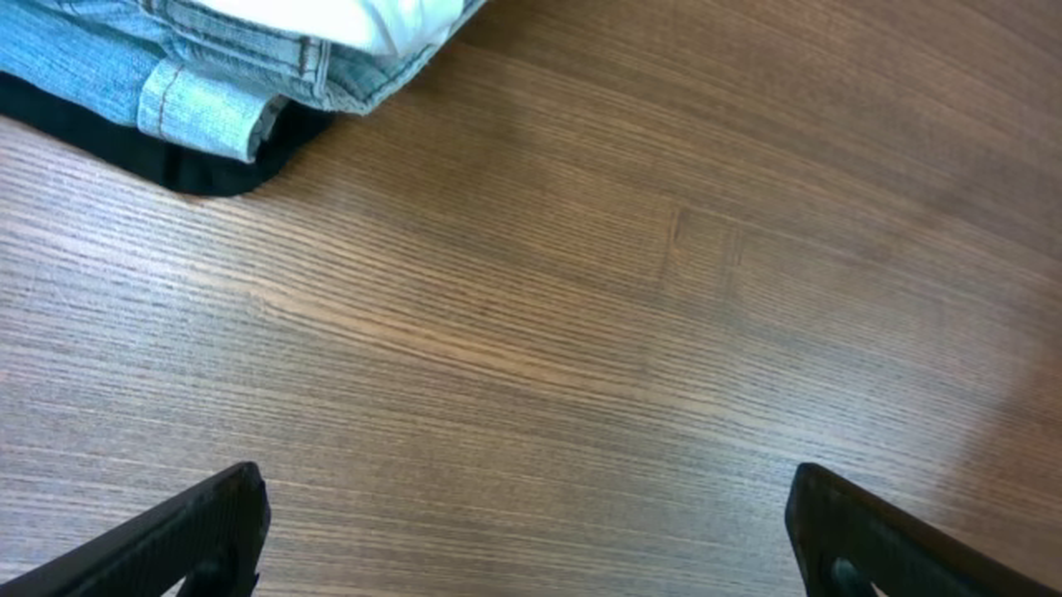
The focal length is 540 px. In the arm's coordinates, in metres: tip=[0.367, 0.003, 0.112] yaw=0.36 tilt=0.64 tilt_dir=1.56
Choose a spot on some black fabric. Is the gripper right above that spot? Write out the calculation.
Black fabric: at (193, 173)
Where the gripper would land: (446, 423)
Error right in the image ≈ -0.094 m
Error up in the image ≈ 0.089 m
Image right, in the arm's axes = (cos(yaw), sin(yaw)) = (cos(0.36), sin(0.36)) = (0.936, 0.352)
Image up, in the arm's axes = (-sin(yaw), cos(yaw)) = (-0.352, 0.936)
Move = error right · image right + error up · image up = -0.094 · (0.936, 0.352) + 0.089 · (-0.352, 0.936) = (-0.119, 0.050) m
Target = tip + move = (0.367, 0.003) + (-0.119, 0.050) = (0.248, 0.053) m
Length of the move = √((-0.119)² + 0.050²) = 0.129 m
Lined up (within 0.02 m)? 0.129 ≥ 0.02, so no
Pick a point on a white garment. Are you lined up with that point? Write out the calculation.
White garment: at (389, 27)
Where the gripper would land: (446, 423)
Error right in the image ≈ -0.028 m
Error up in the image ≈ 0.098 m
Image right, in the arm's axes = (cos(yaw), sin(yaw)) = (cos(0.36), sin(0.36)) = (0.936, 0.352)
Image up, in the arm's axes = (-sin(yaw), cos(yaw)) = (-0.352, 0.936)
Move = error right · image right + error up · image up = -0.028 · (0.936, 0.352) + 0.098 · (-0.352, 0.936) = (-0.061, 0.082) m
Target = tip + move = (0.367, 0.003) + (-0.061, 0.082) = (0.306, 0.085) m
Length of the move = √((-0.061)² + 0.082²) = 0.102 m
Lined up (within 0.02 m)? 0.102 ≥ 0.02, so no
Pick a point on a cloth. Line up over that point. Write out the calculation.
Cloth: at (83, 48)
Where the gripper would land: (446, 423)
Error right in the image ≈ -0.118 m
Error up in the image ≈ 0.115 m
Image right, in the arm's axes = (cos(yaw), sin(yaw)) = (cos(0.36), sin(0.36)) = (0.936, 0.352)
Image up, in the arm's axes = (-sin(yaw), cos(yaw)) = (-0.352, 0.936)
Move = error right · image right + error up · image up = -0.118 · (0.936, 0.352) + 0.115 · (-0.352, 0.936) = (-0.151, 0.066) m
Target = tip + move = (0.367, 0.003) + (-0.151, 0.066) = (0.216, 0.069) m
Length of the move = √((-0.151)² + 0.066²) = 0.165 m
Lined up before the move (within 0.02 m)? 0.165 ≥ 0.02, so no
